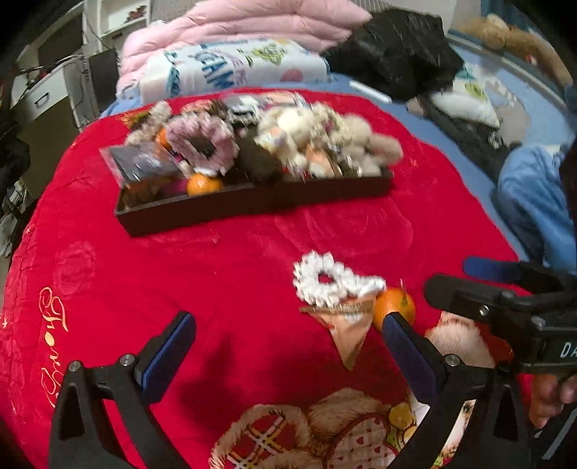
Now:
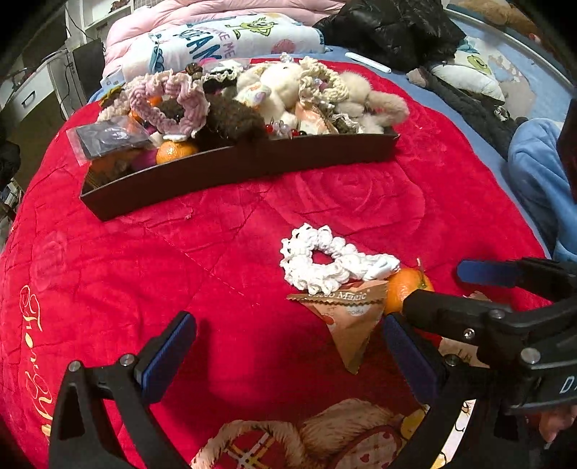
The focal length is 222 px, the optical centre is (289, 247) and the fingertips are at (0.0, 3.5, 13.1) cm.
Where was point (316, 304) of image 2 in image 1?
[321, 314]
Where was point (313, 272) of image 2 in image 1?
[319, 289]
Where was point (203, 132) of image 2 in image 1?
[231, 171]
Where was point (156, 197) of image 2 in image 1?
[185, 221]
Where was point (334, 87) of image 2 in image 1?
[340, 132]
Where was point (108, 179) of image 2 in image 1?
[139, 200]
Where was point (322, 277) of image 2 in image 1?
[327, 294]
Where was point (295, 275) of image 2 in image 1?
[305, 292]
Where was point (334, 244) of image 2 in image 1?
[335, 268]
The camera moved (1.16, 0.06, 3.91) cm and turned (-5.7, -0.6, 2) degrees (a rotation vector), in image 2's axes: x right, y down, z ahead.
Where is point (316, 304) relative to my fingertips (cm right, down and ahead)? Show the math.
Same point in image 1: (321, 314)
Lens distortion: too large to triangulate
Estimated depth ≈ 12.0 cm
Right of the camera = (x - centre x) * depth / focal length = (316 - 289) * 12.0 / 222 = 1.5 cm
Down from the camera = (y - centre y) * depth / focal length = (304 - 247) * 12.0 / 222 = 3.1 cm
Offset = (right, down, depth) - fingertips = (1.5, 3.1, 12.0) - (0.0, 3.5, 13.1) = (1.5, -0.4, -1.1) cm
Between the fingers? yes
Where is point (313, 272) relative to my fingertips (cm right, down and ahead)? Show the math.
Same point in image 1: (319, 289)
Lens distortion: small
Corrected for the turn = (319, 289) rotated by (5.7, 0.6, -2) degrees = (322, 265)
Parallax in x = 322 - 313 = 9 px, too small to triangulate
Estimated depth ≈ 12.1 cm
Right of the camera = (x - centre x) * depth / focal length = (313 - 289) * 12.1 / 222 = 1.3 cm
Down from the camera = (y - centre y) * depth / focal length = (272 - 247) * 12.1 / 222 = 1.4 cm
Offset = (right, down, depth) - fingertips = (1.3, 1.4, 12.1) - (0.0, 3.5, 13.1) = (1.3, -2.1, -1.0) cm
Between the fingers? no
